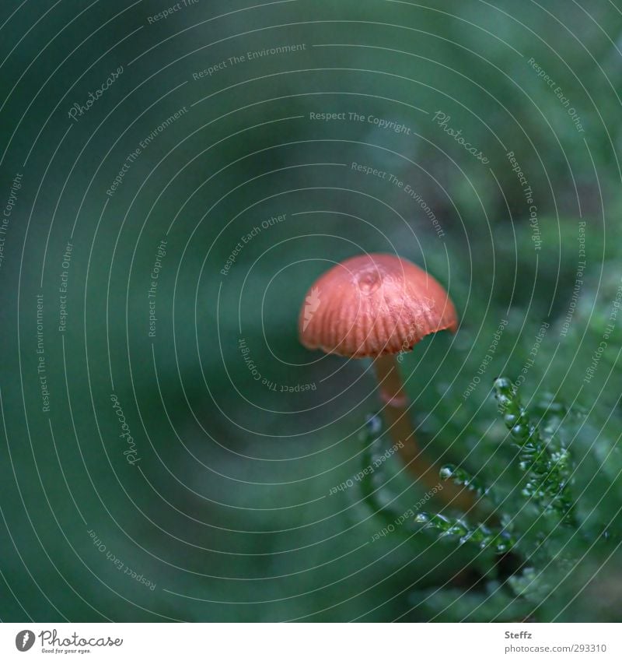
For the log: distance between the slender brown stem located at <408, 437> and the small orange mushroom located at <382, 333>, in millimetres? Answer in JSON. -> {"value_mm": 18}
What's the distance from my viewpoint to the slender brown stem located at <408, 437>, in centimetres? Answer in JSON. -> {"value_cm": 11}
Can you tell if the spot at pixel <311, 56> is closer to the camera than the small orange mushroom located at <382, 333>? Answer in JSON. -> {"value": false}
